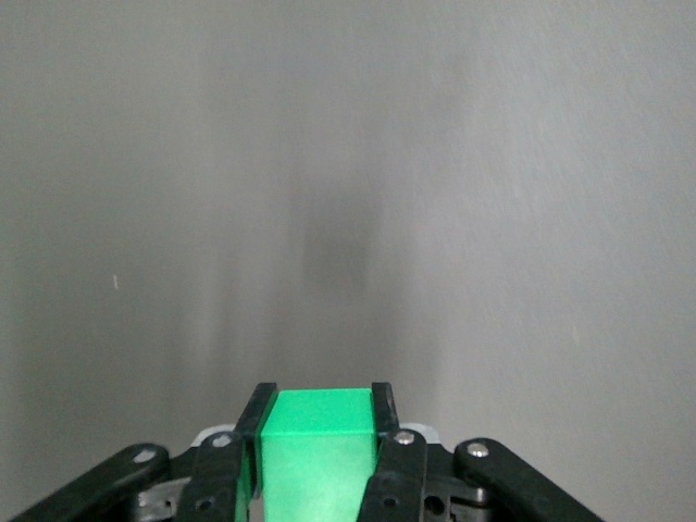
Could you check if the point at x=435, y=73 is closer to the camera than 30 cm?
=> Yes
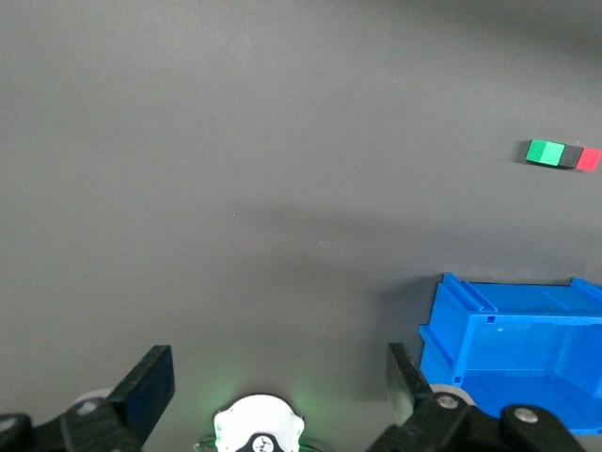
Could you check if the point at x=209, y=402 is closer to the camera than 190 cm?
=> Yes
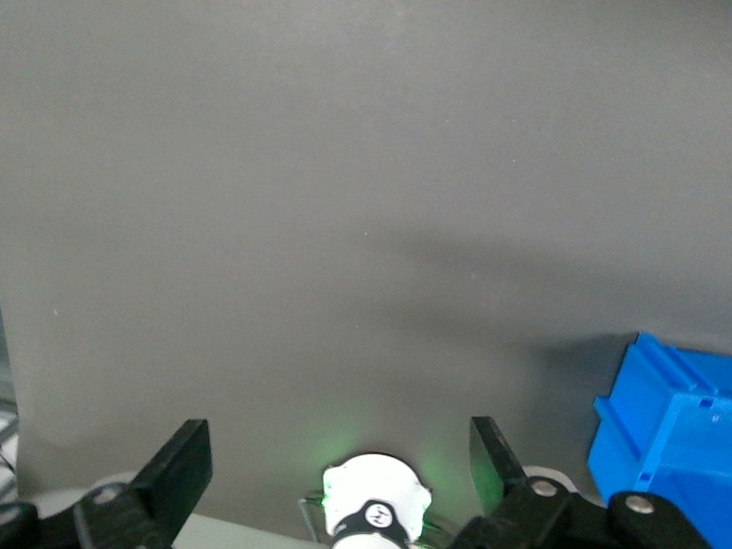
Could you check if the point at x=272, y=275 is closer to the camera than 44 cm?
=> No
